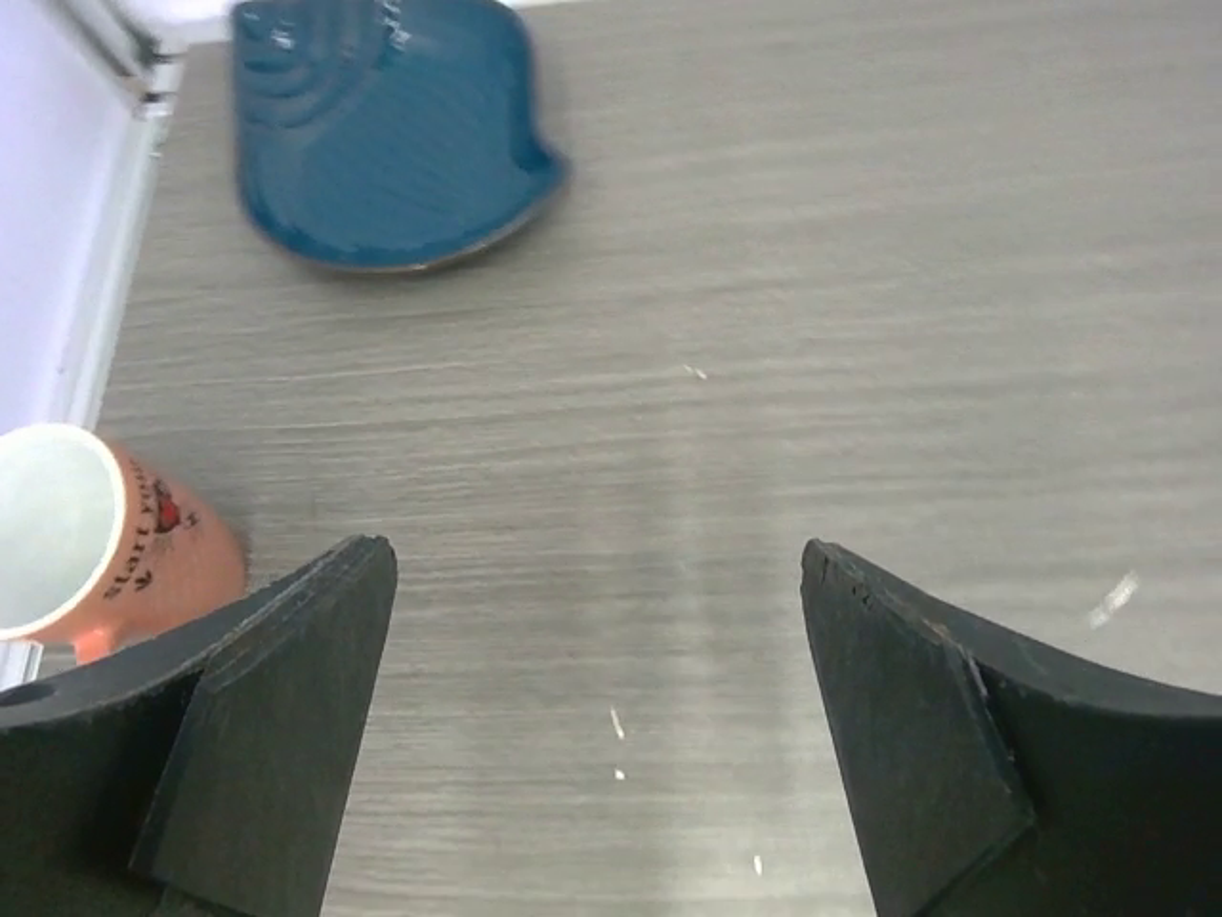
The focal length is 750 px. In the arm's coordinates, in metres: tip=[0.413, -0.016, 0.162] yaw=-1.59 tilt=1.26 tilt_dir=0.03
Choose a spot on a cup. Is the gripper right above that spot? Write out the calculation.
Cup: pixel (117, 554)
Spot straight below the gripper: (649, 652)
Offset right in the image ≈ -0.155 m
Offset up in the image ≈ 0.020 m
Image right, in the arm's axes = (cos(yaw), sin(yaw)) = (cos(-1.59), sin(-1.59)) = (-0.019, -1.000)
Image up, in the arm's axes = (-sin(yaw), cos(yaw)) = (1.000, -0.019)
Move = offset right × image right + offset up × image up = -0.155 × (-0.019, -1.000) + 0.020 × (1.000, -0.019) = (0.023, 0.155) m
New position = tip + move = (0.413, -0.016) + (0.023, 0.155) = (0.436, 0.139) m
Distance to move = √(0.023² + 0.155²) = 0.157 m
Lined up (within 0.02 m)? 0.157 ≥ 0.02, so no
